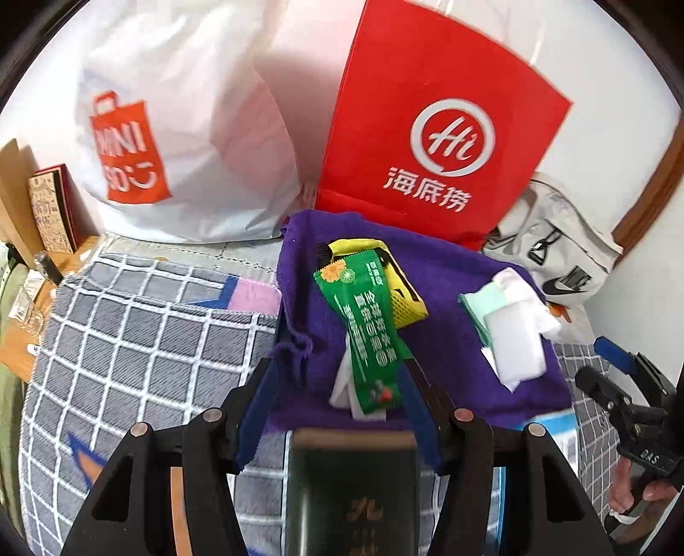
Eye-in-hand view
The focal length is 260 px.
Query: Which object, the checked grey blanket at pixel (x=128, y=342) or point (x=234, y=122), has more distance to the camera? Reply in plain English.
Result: The checked grey blanket at pixel (x=128, y=342) is farther.
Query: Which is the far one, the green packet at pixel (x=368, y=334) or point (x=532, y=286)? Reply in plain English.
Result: It's point (x=532, y=286).
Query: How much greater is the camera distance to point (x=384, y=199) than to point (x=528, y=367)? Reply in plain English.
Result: 2.5 in more distance.
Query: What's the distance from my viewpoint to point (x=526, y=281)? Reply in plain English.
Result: About 12.0 in from the camera.
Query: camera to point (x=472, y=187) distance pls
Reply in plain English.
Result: Point (x=472, y=187) sits about 9.4 in away.
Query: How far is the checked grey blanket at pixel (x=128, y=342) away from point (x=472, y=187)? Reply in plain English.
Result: They're about 14.6 in apart.
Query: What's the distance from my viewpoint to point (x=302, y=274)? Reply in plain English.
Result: The depth is 9.3 in.
